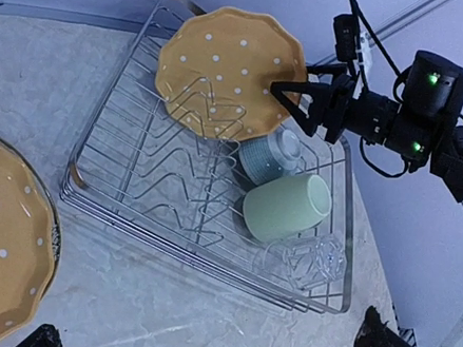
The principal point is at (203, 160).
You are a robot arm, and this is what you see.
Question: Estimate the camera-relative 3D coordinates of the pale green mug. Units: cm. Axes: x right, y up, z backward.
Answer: [10.6, -5.8, -45.7]

